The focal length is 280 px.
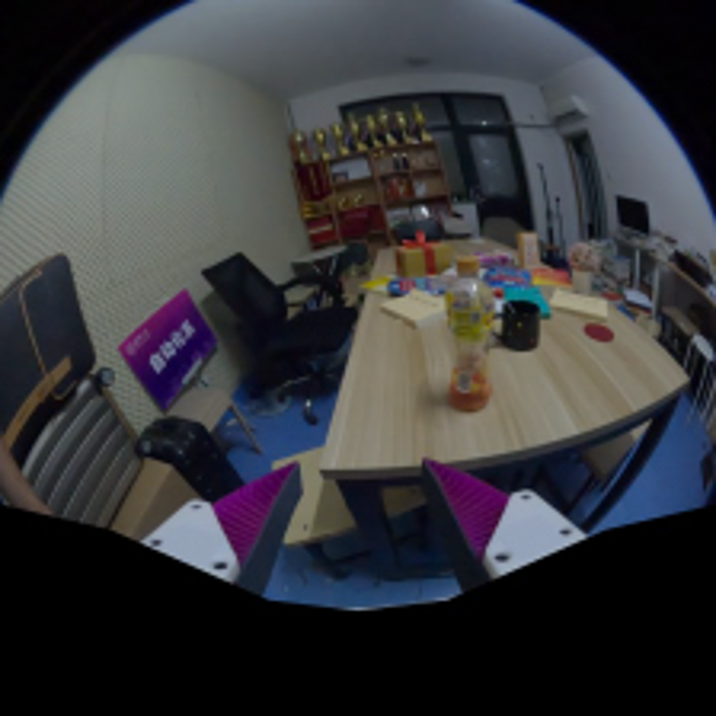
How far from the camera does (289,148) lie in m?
2.204

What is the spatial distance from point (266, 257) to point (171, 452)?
1.637 meters

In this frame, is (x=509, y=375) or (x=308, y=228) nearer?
(x=509, y=375)

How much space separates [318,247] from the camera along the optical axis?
274.3 cm

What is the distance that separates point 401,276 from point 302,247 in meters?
1.818

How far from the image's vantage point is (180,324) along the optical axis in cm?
118.0

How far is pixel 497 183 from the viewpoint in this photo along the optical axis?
7.631 ft

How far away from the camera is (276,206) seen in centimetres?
206.4

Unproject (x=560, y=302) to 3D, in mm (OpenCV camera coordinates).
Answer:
(550, -149, 600)

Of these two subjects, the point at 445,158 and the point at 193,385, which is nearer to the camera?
the point at 193,385

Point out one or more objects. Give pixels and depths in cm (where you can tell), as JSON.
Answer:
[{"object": "wooden table", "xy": [417, 407], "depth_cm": 42.7}, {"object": "chair", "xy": [247, 292], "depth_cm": 139.7}, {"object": "dark cup", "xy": [519, 327], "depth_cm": 46.3}, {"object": "purple sign", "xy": [164, 343], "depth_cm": 107.4}, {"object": "clear plastic bottle", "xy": [471, 343]}]

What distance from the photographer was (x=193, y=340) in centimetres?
125.4

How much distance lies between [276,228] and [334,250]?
0.558m

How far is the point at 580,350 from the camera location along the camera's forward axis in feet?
1.409

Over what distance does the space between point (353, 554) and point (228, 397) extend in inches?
32.79

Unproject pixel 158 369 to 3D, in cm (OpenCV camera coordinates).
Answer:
(-90.3, 5.6, 102.2)

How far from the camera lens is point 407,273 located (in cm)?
98.4

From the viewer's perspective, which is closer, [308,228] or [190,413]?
[190,413]
